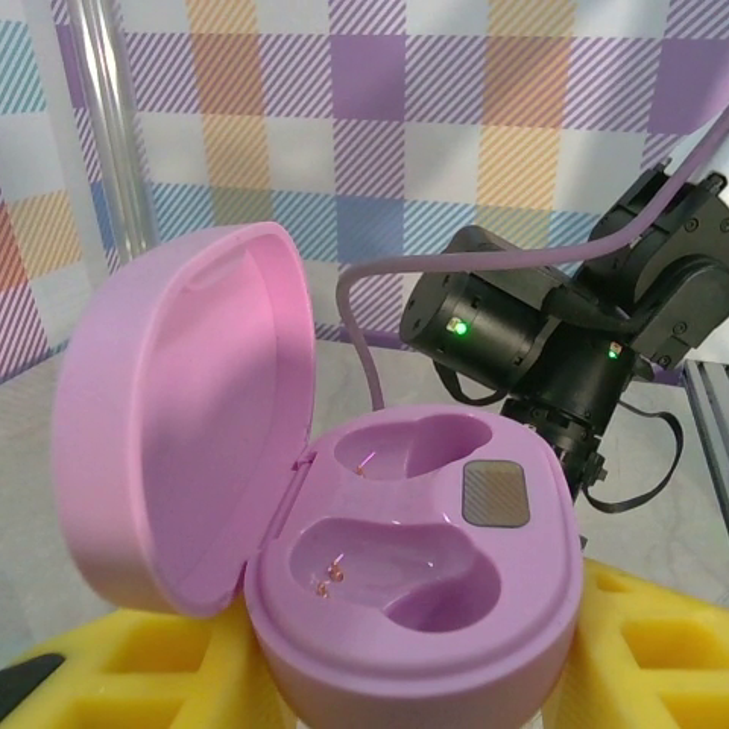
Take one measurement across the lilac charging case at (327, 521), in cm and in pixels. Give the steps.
Real span ≈ 6.8 cm
Edge pixels: (81, 322), (544, 698)
Span in pixels = √((544 − 81)² + (698 − 322)²) = 596 px
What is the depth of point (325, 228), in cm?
76.3
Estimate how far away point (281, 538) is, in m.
0.078
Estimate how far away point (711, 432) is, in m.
0.570
